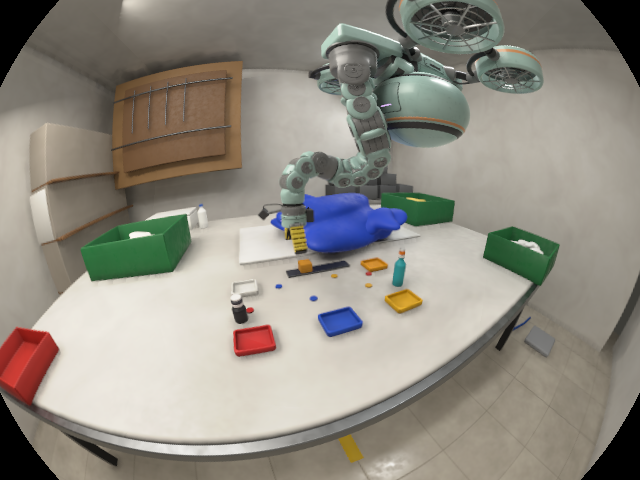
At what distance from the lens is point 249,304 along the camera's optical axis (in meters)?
0.679

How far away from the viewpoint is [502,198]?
5.719ft

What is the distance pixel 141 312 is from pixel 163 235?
1.260ft

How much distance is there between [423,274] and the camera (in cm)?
84.7

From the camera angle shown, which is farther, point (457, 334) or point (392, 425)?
point (392, 425)

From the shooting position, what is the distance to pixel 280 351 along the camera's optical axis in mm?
490

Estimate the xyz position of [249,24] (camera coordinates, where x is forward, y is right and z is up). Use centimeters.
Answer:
(122.9, -68.4, 209.2)

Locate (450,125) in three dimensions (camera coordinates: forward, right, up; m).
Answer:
(0.442, 0.351, 0.308)

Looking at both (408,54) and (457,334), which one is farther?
(457,334)

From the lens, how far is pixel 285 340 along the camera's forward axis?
0.528 meters

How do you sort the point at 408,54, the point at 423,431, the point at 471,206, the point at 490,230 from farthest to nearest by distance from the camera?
the point at 471,206
the point at 490,230
the point at 423,431
the point at 408,54

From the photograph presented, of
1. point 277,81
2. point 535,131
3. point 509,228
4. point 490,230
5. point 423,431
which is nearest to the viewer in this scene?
point 423,431

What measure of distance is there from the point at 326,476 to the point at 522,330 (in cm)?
196.1

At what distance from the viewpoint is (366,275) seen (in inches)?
34.06

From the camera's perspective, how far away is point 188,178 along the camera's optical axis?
8.198 feet

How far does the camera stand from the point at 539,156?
1188mm

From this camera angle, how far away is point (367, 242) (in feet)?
3.650

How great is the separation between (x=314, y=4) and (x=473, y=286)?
234.7 centimetres

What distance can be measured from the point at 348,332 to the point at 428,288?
394 mm

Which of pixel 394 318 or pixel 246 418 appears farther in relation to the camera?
pixel 394 318

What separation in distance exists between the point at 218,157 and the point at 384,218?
6.456 ft

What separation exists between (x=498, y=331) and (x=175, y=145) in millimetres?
2836

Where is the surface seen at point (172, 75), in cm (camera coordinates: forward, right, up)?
(152.9, -171.7, 191.5)
